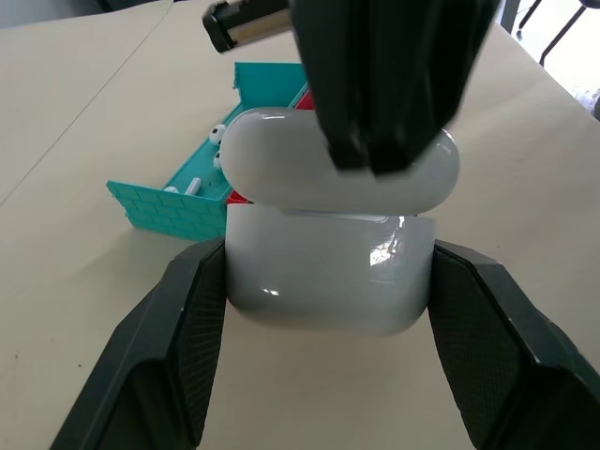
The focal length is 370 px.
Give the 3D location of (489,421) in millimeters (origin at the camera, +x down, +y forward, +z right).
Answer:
(34, 64, 34)

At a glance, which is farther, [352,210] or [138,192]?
[138,192]

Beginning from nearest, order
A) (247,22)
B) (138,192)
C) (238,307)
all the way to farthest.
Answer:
(238,307) → (247,22) → (138,192)

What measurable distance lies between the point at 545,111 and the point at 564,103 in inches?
0.81

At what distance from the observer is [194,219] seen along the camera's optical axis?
215mm

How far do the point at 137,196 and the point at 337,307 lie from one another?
0.182 m

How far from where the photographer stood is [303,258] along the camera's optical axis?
0.271 ft

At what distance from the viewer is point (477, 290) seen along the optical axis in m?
0.069

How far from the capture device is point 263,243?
84mm

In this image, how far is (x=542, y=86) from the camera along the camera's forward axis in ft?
1.044

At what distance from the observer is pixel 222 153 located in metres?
0.083

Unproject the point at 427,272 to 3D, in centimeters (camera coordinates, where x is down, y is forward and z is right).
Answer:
(1.1, 8.8, 3.0)

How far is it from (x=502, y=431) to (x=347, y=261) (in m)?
0.041

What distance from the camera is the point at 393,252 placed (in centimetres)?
8.2

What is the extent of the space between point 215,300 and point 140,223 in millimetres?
189

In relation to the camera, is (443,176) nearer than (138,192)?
Yes

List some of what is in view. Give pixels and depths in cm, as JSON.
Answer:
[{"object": "white case", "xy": [329, 268], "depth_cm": 8.2}]

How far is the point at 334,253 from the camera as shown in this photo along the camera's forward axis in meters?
0.082
